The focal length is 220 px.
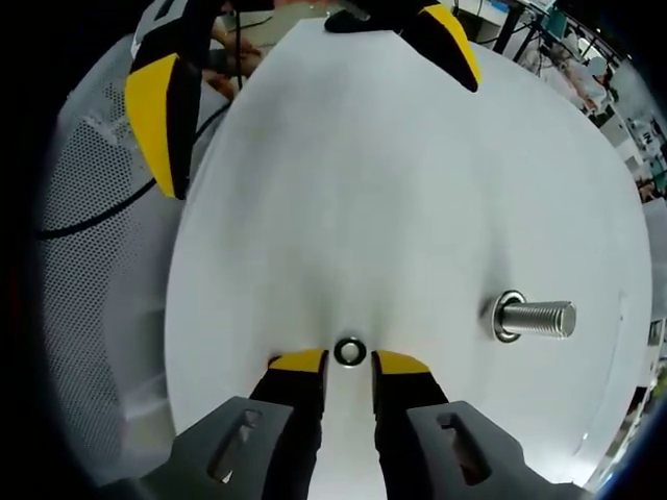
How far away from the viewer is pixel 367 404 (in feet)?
0.38

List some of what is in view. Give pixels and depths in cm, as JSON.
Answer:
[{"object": "washer", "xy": [349, 351], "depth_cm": 12.3}]

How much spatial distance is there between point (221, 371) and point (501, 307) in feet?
0.62

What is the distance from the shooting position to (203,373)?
0.12 meters

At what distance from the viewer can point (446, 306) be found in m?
0.13

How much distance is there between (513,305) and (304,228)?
142 millimetres

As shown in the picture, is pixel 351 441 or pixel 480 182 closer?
pixel 351 441

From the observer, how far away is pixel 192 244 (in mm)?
138

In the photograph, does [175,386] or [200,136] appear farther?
[200,136]

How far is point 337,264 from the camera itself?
0.437 ft

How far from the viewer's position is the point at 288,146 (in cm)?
15.1

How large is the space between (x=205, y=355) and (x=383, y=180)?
0.17 m

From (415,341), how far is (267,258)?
10.6 cm

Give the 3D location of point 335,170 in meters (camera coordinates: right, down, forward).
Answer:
(-0.005, -0.059, 0.146)

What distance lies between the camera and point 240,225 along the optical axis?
0.14m

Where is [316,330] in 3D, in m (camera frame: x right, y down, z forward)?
(-0.015, 0.045, 0.126)

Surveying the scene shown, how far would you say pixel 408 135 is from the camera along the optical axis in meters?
0.15

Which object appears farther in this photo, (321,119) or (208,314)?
(321,119)
